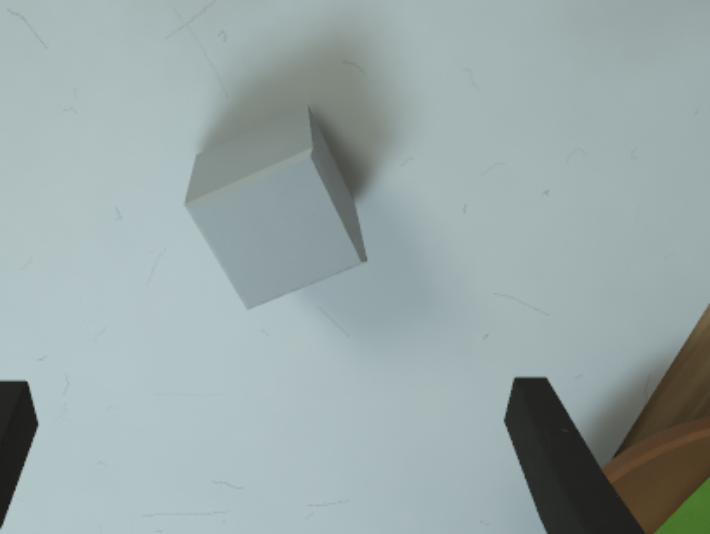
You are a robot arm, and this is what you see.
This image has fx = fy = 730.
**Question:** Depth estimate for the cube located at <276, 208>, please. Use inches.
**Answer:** Approximately 6.4in.

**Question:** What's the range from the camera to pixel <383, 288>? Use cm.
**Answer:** It's roughly 21.3cm from the lens.

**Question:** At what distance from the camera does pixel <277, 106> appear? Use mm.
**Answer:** About 182mm from the camera.

